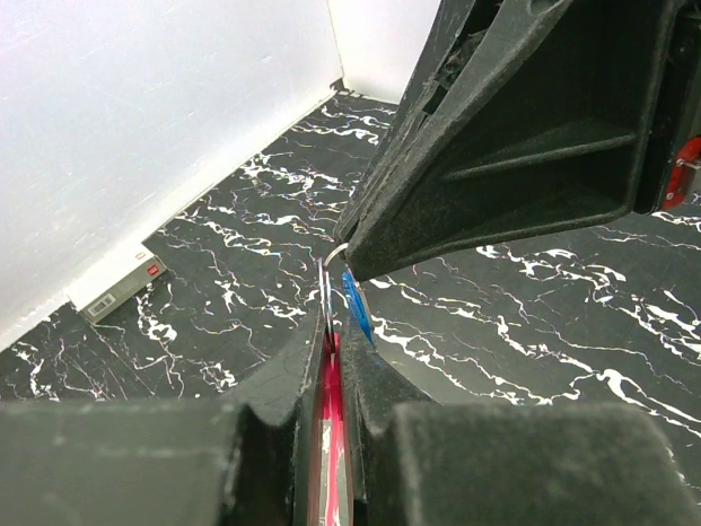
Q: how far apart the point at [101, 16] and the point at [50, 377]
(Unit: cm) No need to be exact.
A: Approximately 45 centimetres.
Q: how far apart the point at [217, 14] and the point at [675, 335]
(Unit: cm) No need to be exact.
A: Approximately 71 centimetres.
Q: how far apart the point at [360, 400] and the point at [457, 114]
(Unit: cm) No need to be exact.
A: Approximately 7 centimetres.
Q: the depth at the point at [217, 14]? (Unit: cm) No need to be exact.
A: Approximately 66 centimetres.
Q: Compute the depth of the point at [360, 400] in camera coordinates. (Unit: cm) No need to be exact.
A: Approximately 8 centimetres.
